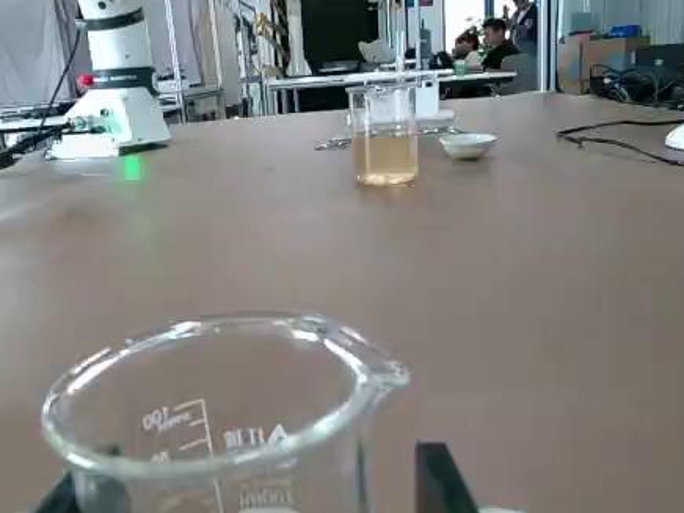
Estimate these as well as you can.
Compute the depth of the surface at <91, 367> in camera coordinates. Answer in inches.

Approximately 5.0in.

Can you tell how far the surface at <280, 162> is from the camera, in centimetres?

Approximately 85.5cm.

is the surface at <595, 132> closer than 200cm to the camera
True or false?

True.

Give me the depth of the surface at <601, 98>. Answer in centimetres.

Approximately 145.6cm.

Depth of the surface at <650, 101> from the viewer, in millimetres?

Approximately 1301mm.

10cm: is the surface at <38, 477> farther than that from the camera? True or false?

True.

